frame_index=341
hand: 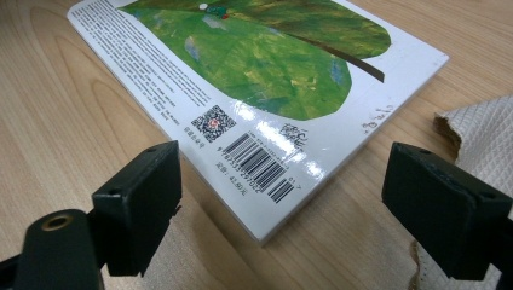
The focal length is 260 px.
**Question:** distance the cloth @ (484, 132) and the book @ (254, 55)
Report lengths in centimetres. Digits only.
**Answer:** 10.7

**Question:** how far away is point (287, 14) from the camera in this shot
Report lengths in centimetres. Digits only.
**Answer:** 14.9

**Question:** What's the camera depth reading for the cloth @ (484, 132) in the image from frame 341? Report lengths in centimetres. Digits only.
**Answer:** 10.8

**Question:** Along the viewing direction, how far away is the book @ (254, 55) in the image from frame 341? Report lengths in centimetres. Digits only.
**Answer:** 13.3

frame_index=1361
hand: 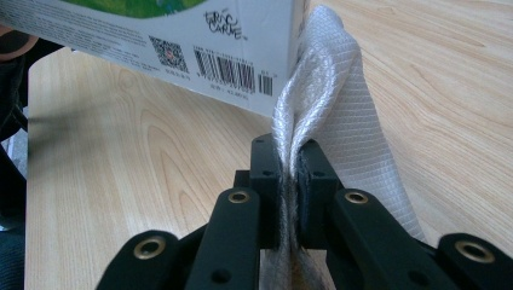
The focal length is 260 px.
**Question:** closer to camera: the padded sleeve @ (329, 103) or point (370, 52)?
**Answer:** padded sleeve @ (329, 103)

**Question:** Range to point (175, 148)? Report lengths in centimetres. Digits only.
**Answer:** 23.3

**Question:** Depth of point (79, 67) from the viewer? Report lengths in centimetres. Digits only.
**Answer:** 36.1

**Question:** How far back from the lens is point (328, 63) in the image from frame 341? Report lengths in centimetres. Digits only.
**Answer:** 12.9

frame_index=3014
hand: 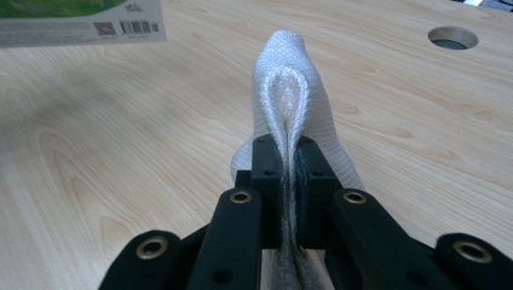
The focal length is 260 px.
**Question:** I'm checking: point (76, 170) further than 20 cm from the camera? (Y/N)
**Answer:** Y.

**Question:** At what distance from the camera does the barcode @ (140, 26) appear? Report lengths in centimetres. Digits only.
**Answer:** 23.9

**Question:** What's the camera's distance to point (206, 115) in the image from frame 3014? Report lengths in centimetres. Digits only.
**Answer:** 27.0

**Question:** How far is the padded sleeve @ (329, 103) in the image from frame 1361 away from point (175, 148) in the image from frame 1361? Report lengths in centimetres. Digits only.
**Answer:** 17.1

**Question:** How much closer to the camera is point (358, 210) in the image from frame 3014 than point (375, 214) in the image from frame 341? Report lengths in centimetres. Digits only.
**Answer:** 4.4

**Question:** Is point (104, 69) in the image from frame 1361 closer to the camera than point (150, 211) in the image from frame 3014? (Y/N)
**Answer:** N.

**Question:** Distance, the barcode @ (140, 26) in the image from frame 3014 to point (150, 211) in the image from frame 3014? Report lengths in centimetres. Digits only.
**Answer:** 16.6

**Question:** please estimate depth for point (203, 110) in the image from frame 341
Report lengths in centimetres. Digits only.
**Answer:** 12.0

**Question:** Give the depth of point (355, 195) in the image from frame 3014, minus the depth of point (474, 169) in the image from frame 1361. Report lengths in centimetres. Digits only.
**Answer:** -9.5

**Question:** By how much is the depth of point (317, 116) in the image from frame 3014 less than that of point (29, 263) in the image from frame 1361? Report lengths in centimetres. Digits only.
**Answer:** 6.6

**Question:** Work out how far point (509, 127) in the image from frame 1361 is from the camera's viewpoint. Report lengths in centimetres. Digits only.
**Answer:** 17.9

